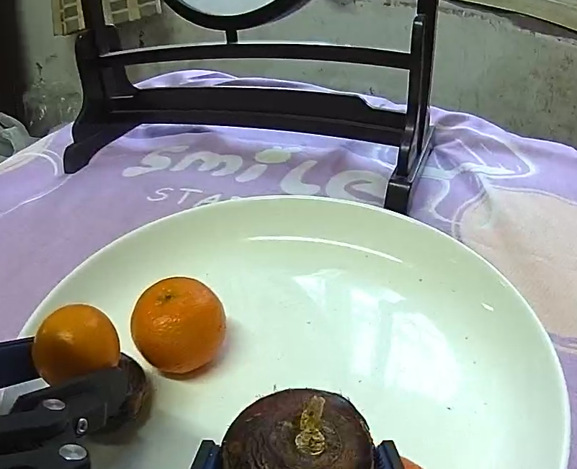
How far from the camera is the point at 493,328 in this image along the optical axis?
0.657ft

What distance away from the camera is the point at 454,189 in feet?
1.137

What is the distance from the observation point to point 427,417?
0.576 feet

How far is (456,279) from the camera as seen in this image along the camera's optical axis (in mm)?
228

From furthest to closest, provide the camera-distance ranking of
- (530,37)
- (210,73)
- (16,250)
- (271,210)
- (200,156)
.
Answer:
(530,37), (210,73), (200,156), (16,250), (271,210)

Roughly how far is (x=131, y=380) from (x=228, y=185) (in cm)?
20.5

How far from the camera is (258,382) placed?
0.196 meters

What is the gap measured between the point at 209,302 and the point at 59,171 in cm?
33.9

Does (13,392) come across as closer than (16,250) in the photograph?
Yes

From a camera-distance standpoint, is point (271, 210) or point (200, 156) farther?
point (200, 156)

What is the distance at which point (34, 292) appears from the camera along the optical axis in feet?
0.870

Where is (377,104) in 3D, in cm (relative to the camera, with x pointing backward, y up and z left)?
(-37.1, 11.5, -7.5)

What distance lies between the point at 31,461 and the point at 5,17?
1.614 m

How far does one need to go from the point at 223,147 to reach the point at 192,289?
25.0cm

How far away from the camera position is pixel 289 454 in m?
0.094

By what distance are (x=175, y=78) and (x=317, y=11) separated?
1.612 feet

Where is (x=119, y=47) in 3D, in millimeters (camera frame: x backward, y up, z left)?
(-460, 227, 191)

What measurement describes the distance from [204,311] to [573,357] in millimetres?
197

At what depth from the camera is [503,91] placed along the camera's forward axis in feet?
2.792

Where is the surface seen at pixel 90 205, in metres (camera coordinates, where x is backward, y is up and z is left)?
(-0.347, 0.031, 0.164)

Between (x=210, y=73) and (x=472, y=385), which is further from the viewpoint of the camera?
(x=210, y=73)

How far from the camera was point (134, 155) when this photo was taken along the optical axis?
43.4 cm

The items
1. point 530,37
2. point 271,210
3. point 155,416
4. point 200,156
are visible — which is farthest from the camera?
point 530,37
